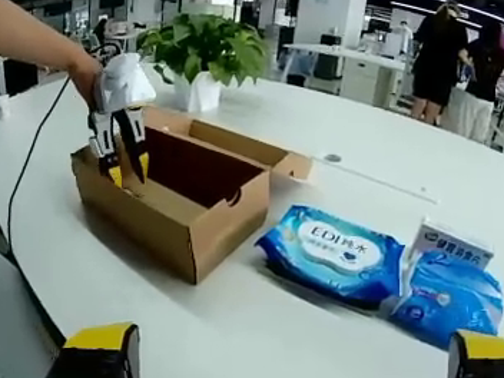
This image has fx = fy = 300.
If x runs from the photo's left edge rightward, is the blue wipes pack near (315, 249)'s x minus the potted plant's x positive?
yes
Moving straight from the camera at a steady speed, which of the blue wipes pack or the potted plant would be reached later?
the potted plant
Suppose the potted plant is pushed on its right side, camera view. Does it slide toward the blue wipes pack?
no
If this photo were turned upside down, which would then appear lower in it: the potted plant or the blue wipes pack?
the potted plant
